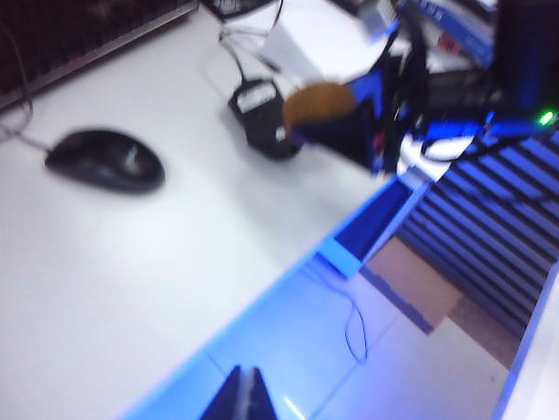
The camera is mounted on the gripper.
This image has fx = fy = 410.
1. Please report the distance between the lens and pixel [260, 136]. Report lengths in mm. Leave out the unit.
451
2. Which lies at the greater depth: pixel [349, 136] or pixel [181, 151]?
pixel [181, 151]
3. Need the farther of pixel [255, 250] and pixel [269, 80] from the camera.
pixel [269, 80]
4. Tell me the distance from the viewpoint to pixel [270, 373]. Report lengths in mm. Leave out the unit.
1080
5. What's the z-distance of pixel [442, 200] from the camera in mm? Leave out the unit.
1221
